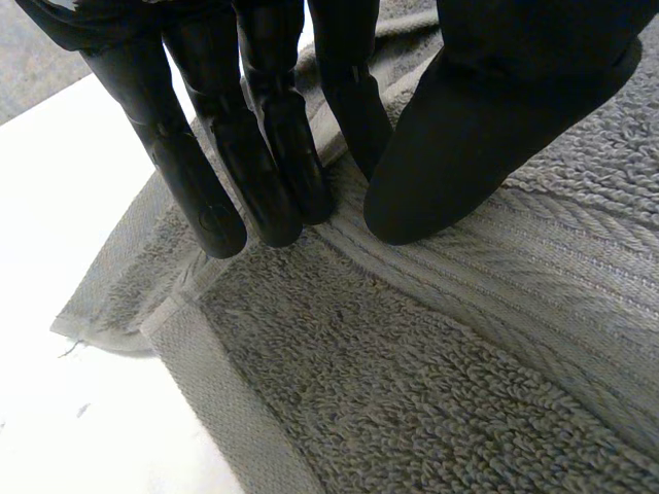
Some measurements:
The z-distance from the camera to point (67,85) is 0.573 m.
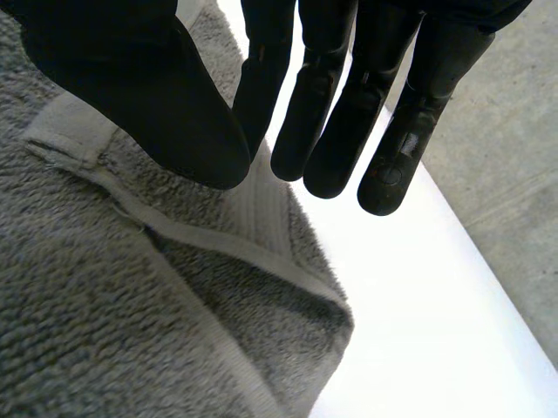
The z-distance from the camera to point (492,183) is 0.534 m.
